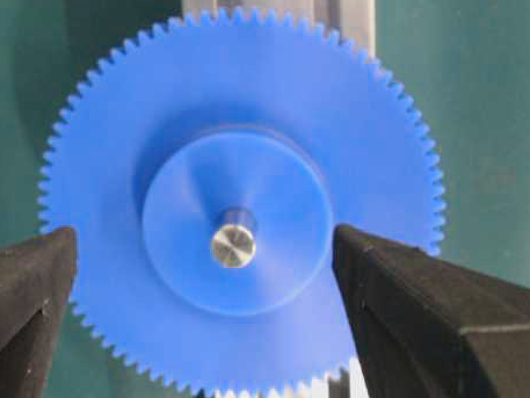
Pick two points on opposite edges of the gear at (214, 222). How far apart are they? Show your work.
True size ≈ 11.9 cm
Edge pixels: (113, 351), (353, 48)
Size in pixels = √((353 − 113)² + (351 − 48)²) = 387 px
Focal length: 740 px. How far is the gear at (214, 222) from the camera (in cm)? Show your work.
Depth = focal length × true size ÷ size in pixels = 740 × 11.9 ÷ 387 = 22.8 cm
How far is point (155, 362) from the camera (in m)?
0.24
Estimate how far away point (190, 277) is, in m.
0.22
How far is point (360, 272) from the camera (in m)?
0.14
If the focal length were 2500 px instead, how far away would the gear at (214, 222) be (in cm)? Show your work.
Depth = focal length × true size ÷ size in pixels = 2500 × 11.9 ÷ 387 = 76.9 cm
